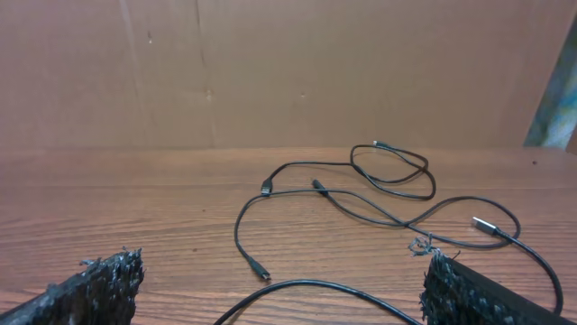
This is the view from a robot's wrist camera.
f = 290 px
Q: What lateral correction lines the TCP up with the small plug at x=257, y=267?
(1) right by 0.033 meters
(2) left by 0.033 meters
A: (2)
Q: What's the depth of the small plug at x=257, y=267 in this frame?
(1) 0.322 meters
(2) 0.171 meters
A: (1)
